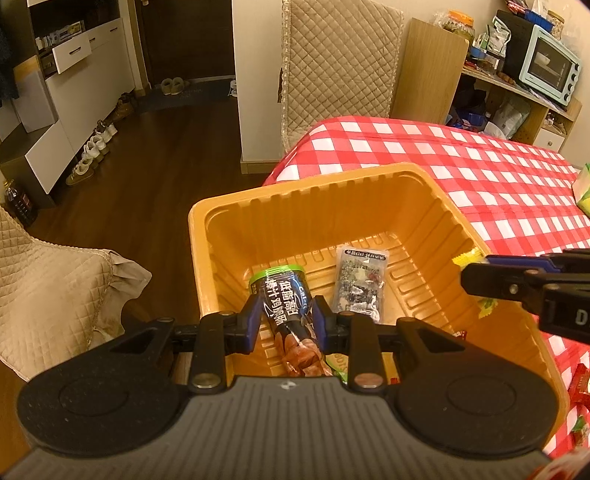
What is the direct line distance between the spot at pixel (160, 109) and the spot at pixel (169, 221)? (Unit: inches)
Best guess: 56.0 inches.

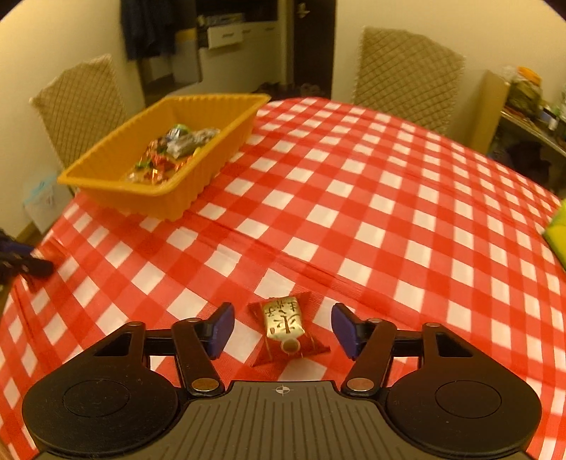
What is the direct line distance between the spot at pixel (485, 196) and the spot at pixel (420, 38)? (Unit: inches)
Best guess: 33.1 inches.

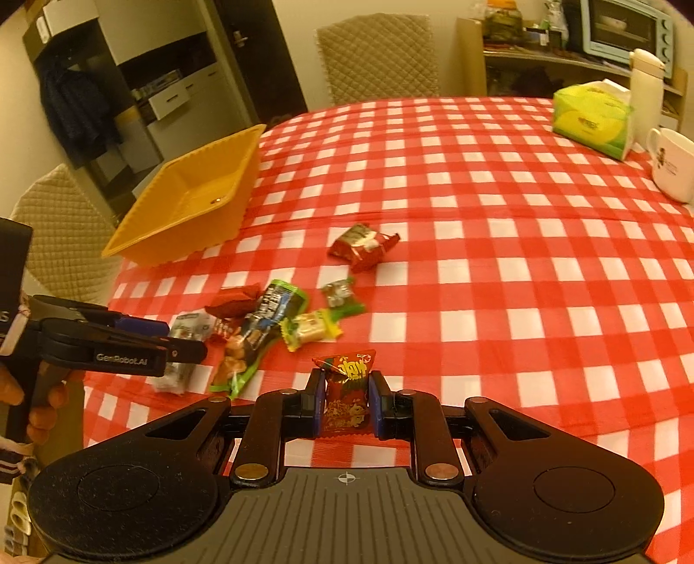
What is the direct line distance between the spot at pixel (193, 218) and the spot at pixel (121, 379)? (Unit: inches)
Best guess: 7.8 inches.

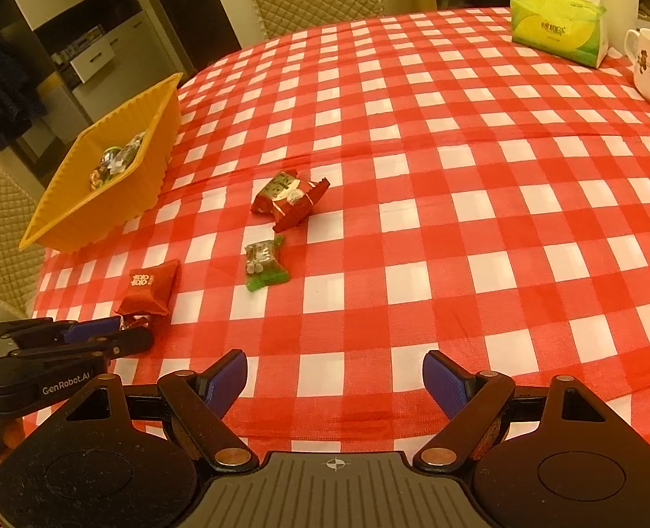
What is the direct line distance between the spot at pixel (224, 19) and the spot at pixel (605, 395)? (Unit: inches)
Best guess: 133.1 inches.

